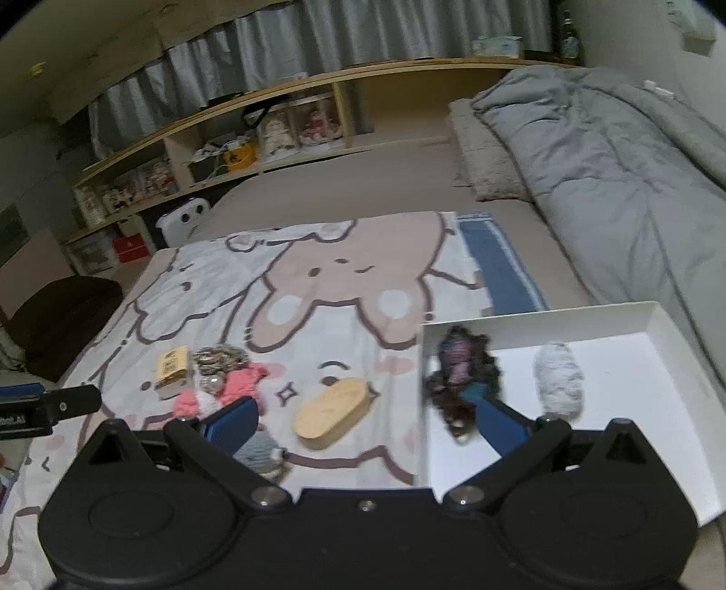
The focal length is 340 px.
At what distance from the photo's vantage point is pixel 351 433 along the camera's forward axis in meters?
0.34

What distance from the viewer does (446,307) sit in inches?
17.47

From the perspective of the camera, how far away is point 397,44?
3.391 feet

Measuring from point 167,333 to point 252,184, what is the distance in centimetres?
73.0

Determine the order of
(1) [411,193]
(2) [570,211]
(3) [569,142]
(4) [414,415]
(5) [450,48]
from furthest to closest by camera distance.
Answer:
(5) [450,48], (1) [411,193], (3) [569,142], (2) [570,211], (4) [414,415]

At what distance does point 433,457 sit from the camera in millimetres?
293

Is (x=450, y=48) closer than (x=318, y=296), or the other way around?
(x=318, y=296)

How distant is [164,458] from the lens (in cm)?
7.6

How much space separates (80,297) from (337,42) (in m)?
1.41

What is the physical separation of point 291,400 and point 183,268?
46.8 cm

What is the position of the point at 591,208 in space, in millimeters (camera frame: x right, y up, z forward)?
(369, 176, 453)

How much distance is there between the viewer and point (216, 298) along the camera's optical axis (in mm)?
560

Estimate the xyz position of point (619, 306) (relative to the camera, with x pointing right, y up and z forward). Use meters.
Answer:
(0.299, 0.009, 0.324)

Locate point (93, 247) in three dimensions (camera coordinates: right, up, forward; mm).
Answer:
(-1522, 369, 1362)

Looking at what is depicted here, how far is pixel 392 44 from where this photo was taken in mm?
1038

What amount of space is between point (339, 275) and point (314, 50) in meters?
1.16

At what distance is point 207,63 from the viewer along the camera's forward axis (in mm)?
1083

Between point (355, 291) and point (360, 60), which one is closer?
point (355, 291)

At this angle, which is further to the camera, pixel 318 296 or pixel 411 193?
pixel 411 193

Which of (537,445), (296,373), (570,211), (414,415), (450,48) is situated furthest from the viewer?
(450,48)

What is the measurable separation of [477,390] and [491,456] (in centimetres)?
6.7

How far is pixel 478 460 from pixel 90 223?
6.391 feet

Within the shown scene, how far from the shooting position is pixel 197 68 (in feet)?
3.56
